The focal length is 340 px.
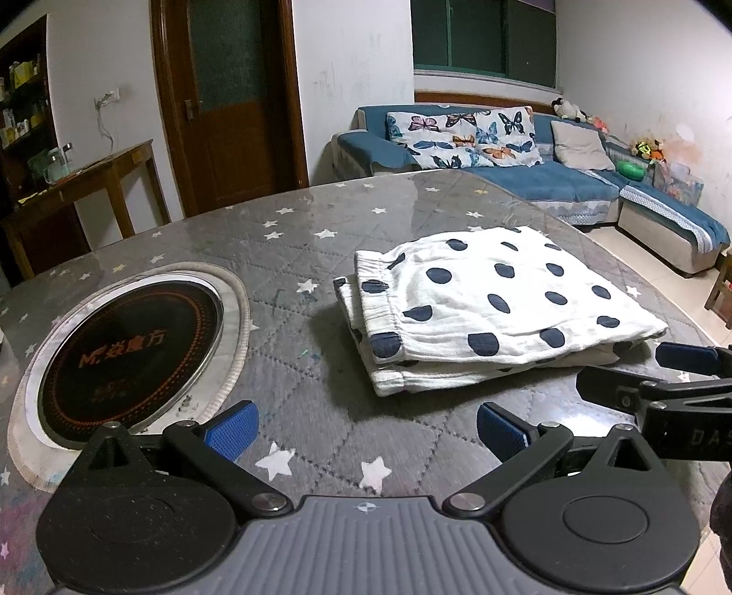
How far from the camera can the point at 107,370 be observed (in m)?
0.249

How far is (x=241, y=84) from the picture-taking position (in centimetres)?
172.7

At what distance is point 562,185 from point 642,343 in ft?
6.389

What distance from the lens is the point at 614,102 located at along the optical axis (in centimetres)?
202.9

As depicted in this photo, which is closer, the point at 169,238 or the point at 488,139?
the point at 169,238

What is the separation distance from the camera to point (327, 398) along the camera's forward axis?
22.0 centimetres

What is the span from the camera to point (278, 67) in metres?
1.685

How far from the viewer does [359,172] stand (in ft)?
4.975

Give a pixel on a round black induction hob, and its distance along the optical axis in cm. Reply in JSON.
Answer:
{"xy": [128, 338], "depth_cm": 28.4}

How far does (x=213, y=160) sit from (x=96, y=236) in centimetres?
99.2

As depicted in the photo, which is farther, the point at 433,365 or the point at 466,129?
the point at 466,129

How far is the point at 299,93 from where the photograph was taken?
1714 millimetres

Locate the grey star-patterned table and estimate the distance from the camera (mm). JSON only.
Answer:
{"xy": [320, 238], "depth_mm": 407}

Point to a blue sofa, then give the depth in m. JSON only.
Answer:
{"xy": [525, 174], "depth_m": 1.807}

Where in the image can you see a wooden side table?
(87,182)

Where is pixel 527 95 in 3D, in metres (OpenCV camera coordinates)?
(1.486, -2.104, 2.406)

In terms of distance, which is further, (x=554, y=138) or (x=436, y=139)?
(x=554, y=138)

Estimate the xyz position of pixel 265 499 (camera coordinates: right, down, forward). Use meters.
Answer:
(-0.021, 0.036, 0.061)

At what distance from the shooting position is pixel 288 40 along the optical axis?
1452mm

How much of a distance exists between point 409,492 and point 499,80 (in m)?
3.295

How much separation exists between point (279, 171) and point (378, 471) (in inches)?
94.09
